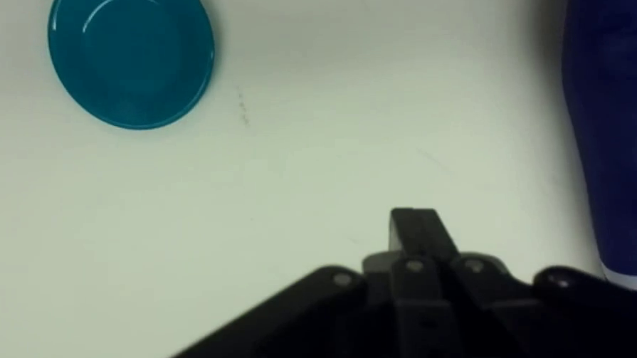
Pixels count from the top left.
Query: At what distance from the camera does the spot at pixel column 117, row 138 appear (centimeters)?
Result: 33.1 centimeters.
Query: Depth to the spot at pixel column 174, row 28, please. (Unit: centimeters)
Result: 30.6 centimeters.
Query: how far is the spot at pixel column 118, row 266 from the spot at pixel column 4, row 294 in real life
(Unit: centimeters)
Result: 8.4 centimeters.
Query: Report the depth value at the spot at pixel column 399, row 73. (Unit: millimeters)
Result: 317 millimeters.
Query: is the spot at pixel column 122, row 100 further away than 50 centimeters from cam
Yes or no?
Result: No.
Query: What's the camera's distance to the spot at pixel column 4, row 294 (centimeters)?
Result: 36.0 centimeters.
